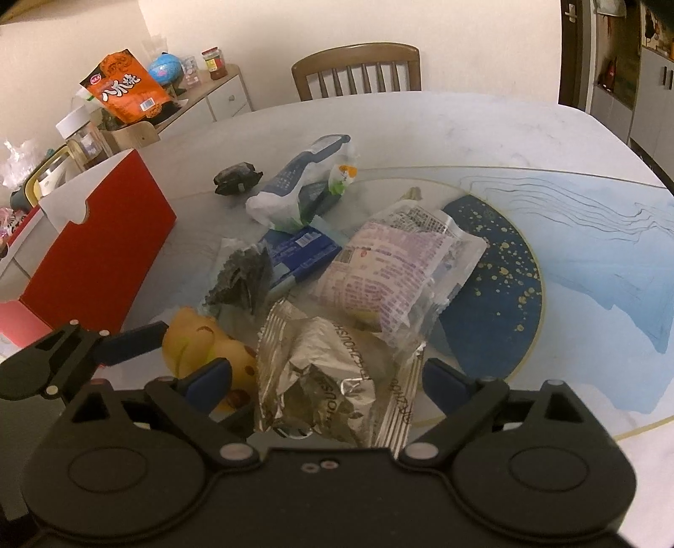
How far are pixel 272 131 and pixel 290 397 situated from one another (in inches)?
18.43

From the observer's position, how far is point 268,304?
8.75 inches

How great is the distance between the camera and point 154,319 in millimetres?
253

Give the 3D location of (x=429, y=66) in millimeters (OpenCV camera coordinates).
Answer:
(361, -816, 902)

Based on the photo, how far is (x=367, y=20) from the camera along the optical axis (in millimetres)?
796

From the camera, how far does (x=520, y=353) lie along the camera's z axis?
170 millimetres

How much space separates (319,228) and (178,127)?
735 millimetres

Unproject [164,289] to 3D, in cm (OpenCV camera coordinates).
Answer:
(-16.2, 0.1, 27.6)

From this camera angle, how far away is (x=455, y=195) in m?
0.278

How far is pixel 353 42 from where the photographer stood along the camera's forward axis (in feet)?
2.868

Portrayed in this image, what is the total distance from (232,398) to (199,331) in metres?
0.045

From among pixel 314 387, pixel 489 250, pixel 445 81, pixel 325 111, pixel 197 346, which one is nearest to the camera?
pixel 314 387

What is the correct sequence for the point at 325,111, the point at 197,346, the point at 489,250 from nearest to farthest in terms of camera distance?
the point at 197,346, the point at 489,250, the point at 325,111

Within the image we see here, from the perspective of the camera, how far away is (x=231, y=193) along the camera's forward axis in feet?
1.108

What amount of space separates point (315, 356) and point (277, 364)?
0.068 feet

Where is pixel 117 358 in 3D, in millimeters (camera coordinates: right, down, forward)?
(-133, 44, 158)

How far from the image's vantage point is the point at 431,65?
89.6cm

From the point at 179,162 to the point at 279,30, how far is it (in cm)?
81.7

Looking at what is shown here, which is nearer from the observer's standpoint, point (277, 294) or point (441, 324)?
point (441, 324)

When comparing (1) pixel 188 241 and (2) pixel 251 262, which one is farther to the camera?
(1) pixel 188 241

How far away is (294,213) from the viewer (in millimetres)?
253

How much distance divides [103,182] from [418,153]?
0.345 metres

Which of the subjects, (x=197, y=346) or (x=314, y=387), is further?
(x=197, y=346)
